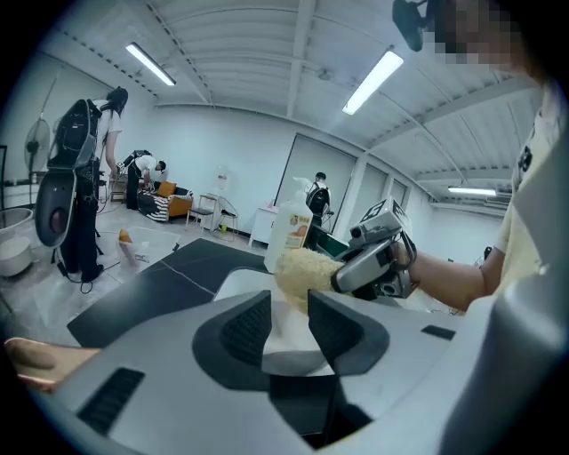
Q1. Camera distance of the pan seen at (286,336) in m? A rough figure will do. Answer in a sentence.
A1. The z-distance from the camera to the pan seen at (286,336) is 0.3 metres.

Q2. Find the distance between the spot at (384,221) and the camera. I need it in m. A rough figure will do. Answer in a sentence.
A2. The spot at (384,221) appears at a camera distance of 0.2 metres.

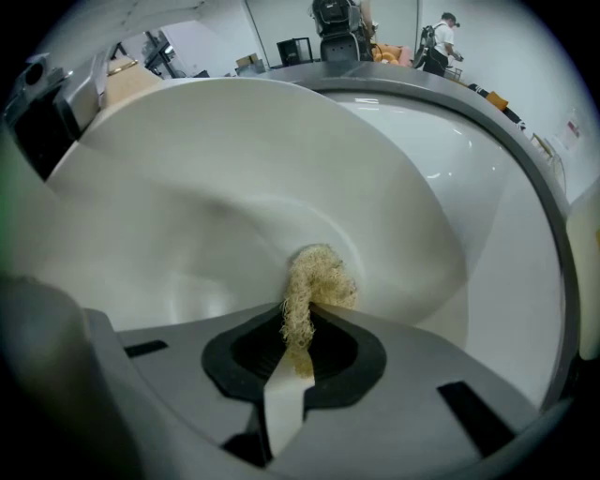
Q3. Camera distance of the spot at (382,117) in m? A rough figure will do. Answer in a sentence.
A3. The z-distance from the camera to the spot at (382,117) is 0.1 metres.

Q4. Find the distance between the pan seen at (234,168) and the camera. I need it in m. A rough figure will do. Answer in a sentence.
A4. The pan seen at (234,168) appears at a camera distance of 0.1 metres.

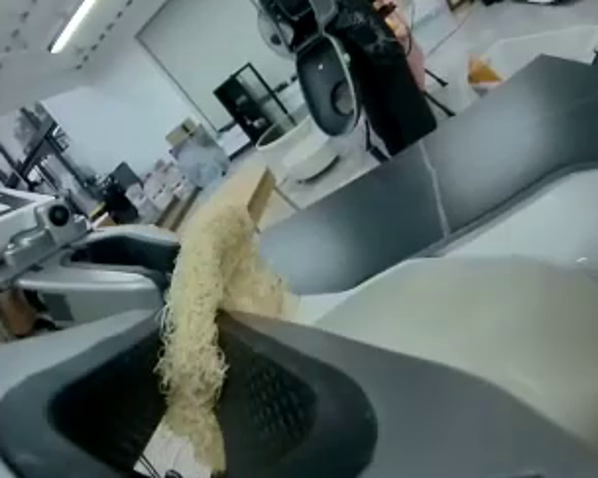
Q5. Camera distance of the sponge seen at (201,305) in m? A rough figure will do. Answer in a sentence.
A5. The z-distance from the camera to the sponge seen at (201,305) is 0.1 metres.

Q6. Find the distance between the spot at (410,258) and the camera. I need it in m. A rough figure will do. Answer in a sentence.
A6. The spot at (410,258) appears at a camera distance of 0.3 metres.

